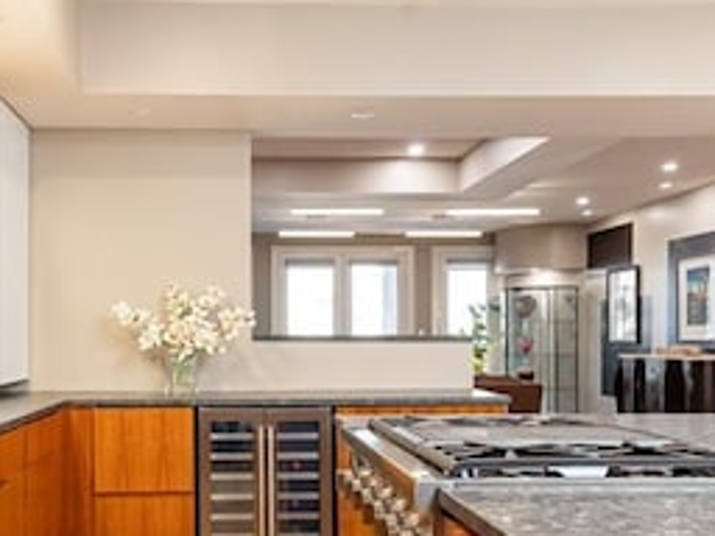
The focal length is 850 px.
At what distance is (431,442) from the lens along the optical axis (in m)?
1.93

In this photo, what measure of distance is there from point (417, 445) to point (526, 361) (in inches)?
356

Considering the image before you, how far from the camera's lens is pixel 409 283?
446 inches

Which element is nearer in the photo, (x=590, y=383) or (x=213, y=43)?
(x=213, y=43)

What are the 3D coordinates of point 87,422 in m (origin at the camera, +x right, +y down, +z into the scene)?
(-1.21, 0.69, 3.62)

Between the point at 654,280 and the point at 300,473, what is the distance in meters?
6.41

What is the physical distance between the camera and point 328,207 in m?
8.57

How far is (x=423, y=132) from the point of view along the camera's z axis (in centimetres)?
458

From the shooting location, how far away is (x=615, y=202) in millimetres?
9056

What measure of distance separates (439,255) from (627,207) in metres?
2.59

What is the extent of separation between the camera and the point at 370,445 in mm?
2033

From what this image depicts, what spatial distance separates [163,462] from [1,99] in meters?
1.76

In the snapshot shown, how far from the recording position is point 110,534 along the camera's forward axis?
362 cm

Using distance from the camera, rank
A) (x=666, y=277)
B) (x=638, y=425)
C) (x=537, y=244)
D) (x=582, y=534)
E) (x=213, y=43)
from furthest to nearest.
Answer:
1. (x=537, y=244)
2. (x=666, y=277)
3. (x=213, y=43)
4. (x=638, y=425)
5. (x=582, y=534)

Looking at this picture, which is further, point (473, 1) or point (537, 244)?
point (537, 244)

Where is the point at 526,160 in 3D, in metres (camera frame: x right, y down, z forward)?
(1.19, -0.77, 6.36)

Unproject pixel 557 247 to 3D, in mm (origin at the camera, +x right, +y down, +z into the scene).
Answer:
(2401, -233, 10775)

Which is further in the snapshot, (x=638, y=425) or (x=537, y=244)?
(x=537, y=244)

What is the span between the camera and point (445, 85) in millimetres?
3874

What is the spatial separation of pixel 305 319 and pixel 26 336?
715cm

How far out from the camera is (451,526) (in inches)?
57.5

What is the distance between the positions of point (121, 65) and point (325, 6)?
93 centimetres

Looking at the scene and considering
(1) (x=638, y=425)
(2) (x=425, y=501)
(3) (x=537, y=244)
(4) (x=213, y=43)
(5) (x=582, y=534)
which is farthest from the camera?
(3) (x=537, y=244)
